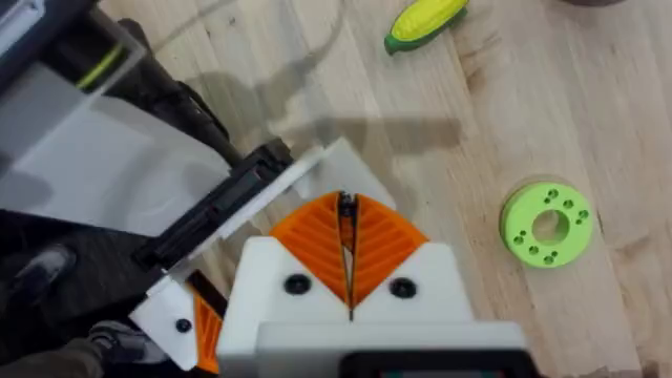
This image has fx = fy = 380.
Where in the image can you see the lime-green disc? <546, 223>
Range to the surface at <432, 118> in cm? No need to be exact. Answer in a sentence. I'd say 39 cm.
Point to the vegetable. <425, 24>
